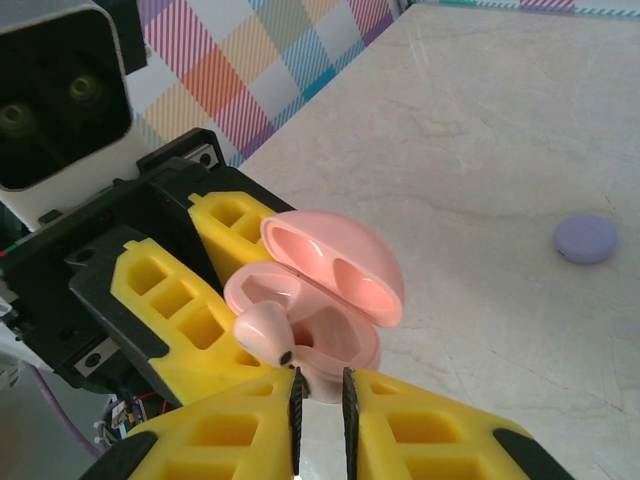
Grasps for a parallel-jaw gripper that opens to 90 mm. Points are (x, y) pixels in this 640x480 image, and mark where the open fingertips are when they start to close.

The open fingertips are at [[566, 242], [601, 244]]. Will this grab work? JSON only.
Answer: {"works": false, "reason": "too_narrow"}

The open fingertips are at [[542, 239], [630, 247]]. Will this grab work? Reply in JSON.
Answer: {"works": true}

